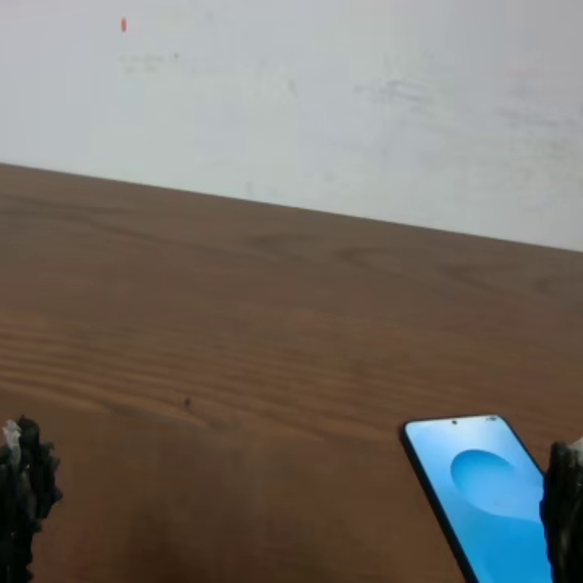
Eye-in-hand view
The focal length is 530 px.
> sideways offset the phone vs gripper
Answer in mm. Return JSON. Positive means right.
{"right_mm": 104}
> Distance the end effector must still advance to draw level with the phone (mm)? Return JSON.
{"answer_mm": 156}
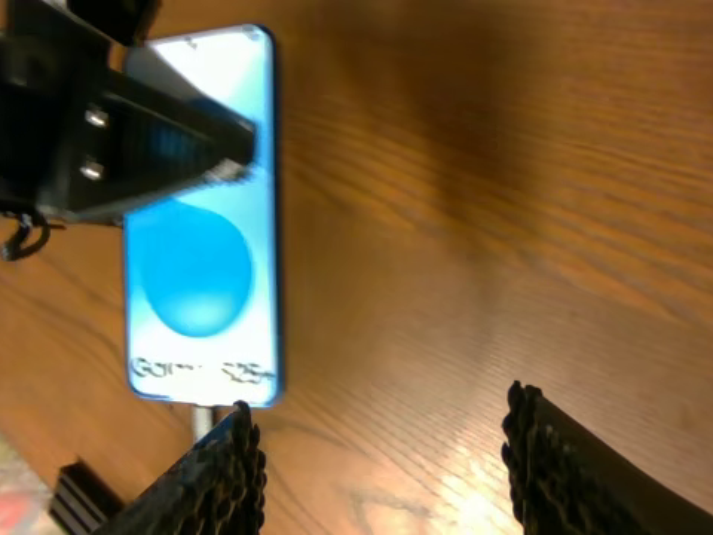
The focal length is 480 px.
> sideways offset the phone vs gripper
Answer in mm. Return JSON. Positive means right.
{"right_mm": -70}
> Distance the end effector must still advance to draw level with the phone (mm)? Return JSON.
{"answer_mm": 117}
